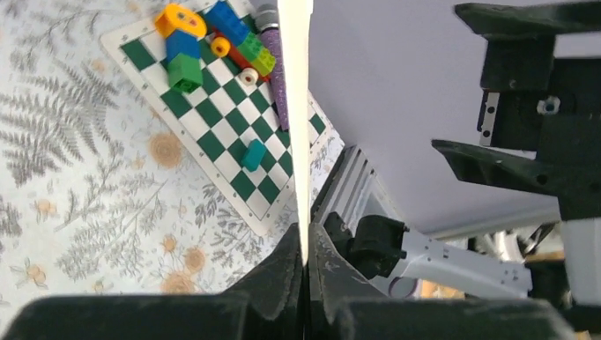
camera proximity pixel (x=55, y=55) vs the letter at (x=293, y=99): The letter at (x=293, y=99).
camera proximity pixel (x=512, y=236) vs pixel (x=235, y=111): Pixel (x=235, y=111).
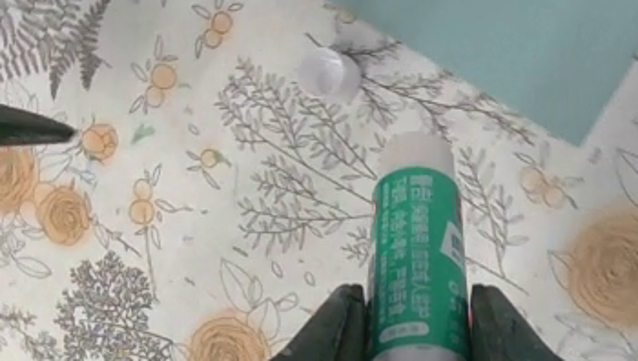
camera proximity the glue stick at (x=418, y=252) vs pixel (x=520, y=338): Pixel (x=520, y=338).
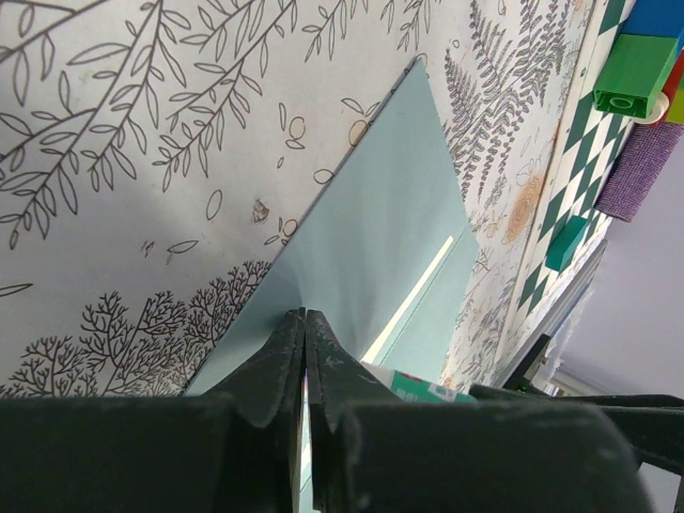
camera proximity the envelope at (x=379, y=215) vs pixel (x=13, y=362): Pixel (x=13, y=362).
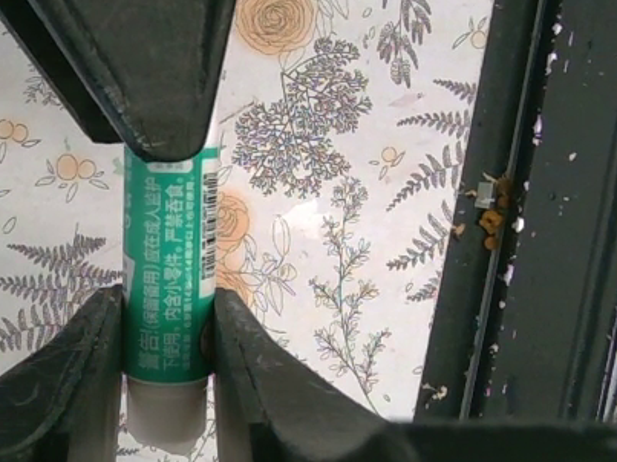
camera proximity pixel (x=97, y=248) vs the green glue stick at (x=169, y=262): The green glue stick at (x=169, y=262).
